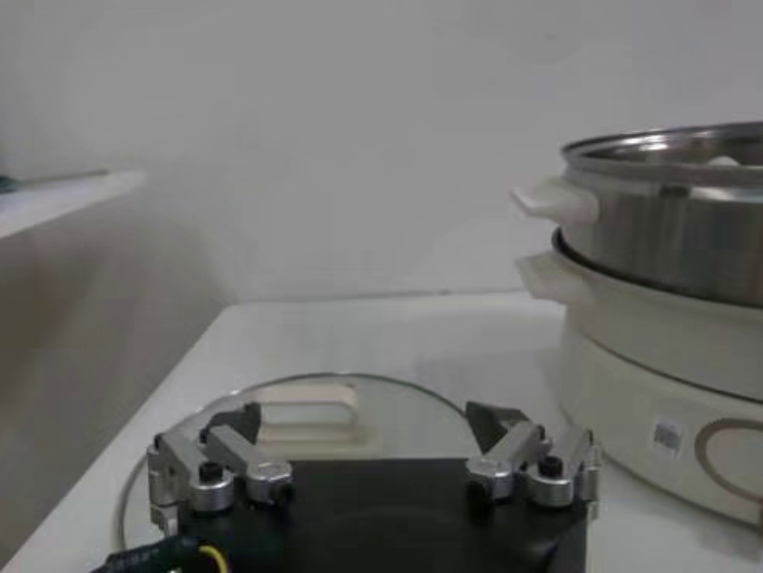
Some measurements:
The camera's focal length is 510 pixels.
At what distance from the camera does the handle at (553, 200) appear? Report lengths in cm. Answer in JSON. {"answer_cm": 35.2}
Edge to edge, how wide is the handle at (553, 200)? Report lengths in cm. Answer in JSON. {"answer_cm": 5.4}
